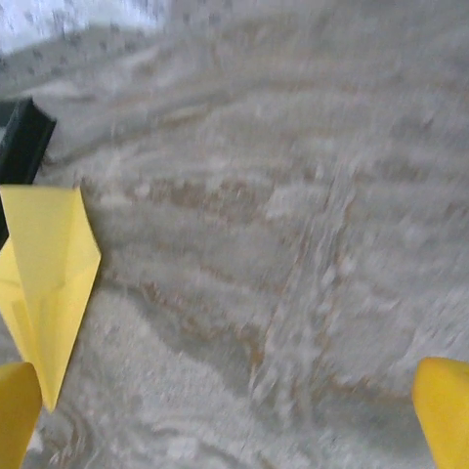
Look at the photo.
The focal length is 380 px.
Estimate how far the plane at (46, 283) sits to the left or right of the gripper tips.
15.8 centimeters to the left.
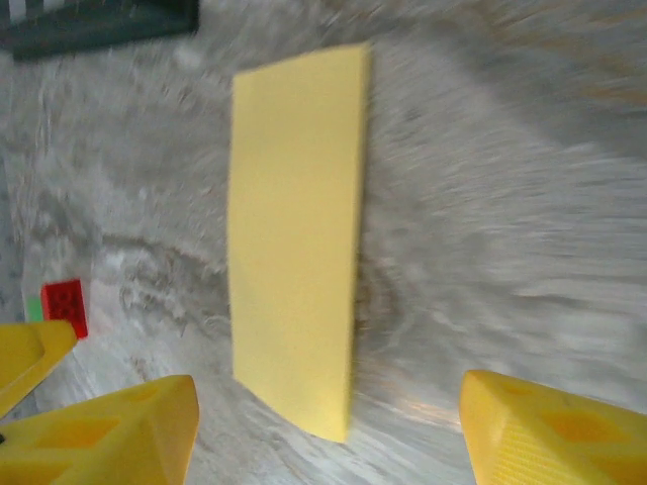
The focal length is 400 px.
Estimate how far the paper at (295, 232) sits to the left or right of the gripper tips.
1.7 centimeters to the left.
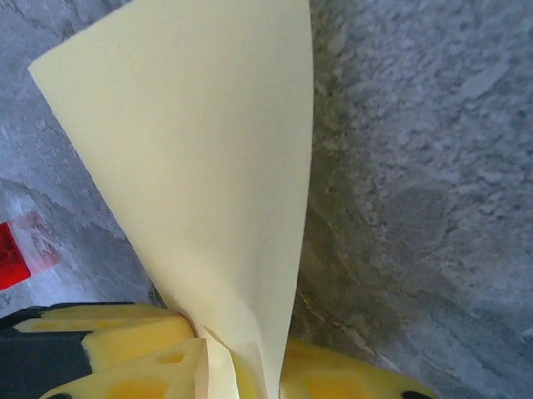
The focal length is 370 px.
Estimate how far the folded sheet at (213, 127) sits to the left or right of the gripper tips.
0.6 centimeters to the left.
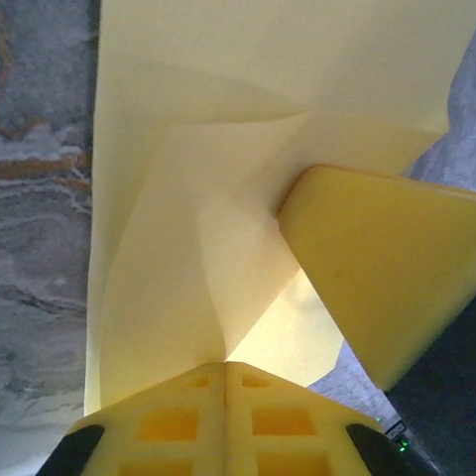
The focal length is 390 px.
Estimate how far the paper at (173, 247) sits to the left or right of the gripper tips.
0.9 centimeters to the left.
